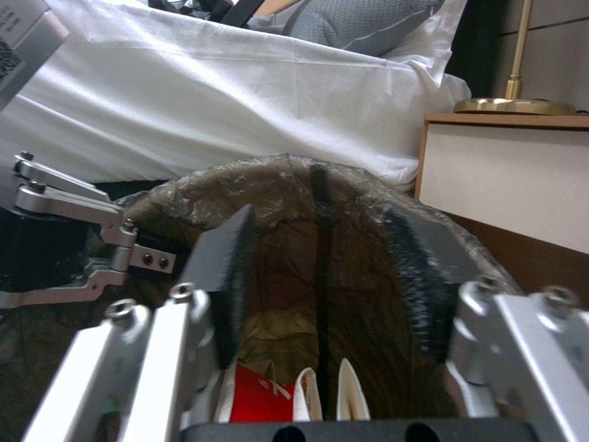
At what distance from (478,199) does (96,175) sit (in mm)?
684

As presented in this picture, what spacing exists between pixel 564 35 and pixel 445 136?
0.342 m

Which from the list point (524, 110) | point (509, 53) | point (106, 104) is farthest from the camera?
point (509, 53)

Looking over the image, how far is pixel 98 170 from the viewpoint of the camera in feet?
1.476

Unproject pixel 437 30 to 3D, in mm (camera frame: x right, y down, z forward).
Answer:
(354, -356, 735)

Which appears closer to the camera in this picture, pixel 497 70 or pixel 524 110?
pixel 524 110

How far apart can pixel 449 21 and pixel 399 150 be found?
31.4 centimetres

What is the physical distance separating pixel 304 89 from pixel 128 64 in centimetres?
29.9

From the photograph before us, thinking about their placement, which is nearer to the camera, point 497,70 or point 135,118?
point 135,118

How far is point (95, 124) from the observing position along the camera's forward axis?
434 mm

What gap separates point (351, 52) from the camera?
0.613 meters

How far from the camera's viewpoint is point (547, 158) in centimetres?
49.7

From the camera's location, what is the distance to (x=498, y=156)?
0.558 metres

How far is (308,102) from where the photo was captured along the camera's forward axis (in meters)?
0.584

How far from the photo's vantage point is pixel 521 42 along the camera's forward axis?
626 mm

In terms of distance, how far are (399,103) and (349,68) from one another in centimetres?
13.5

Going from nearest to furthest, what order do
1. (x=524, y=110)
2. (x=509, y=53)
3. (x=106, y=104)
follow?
(x=106, y=104)
(x=524, y=110)
(x=509, y=53)

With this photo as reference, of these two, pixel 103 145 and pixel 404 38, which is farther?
pixel 404 38

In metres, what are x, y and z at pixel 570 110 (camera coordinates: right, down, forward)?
(0.530, -0.160, 0.568)

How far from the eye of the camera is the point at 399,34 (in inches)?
26.98

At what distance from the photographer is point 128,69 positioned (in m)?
0.446

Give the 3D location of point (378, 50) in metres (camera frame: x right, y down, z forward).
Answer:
(0.195, -0.299, 0.693)

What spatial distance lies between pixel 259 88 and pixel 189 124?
136mm
